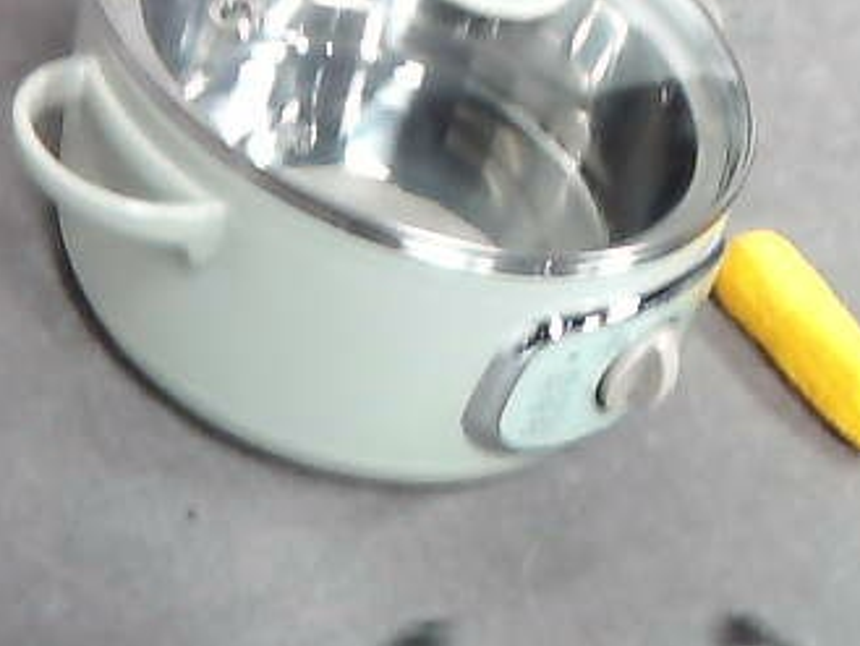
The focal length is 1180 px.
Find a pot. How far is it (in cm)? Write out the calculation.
Position in the image: (343, 283)
Edge pixels: (78, 31), (717, 270)
Size in the image = sqrt((717 - 78)^2 + (270 - 31)^2) = 682 px
True size ≈ 22.4 cm
Distance = focal length * true size / size in the image = 1180 * 22.4 / 682 = 38.8 cm
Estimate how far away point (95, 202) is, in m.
0.340
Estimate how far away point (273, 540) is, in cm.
43.3
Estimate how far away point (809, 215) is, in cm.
67.7
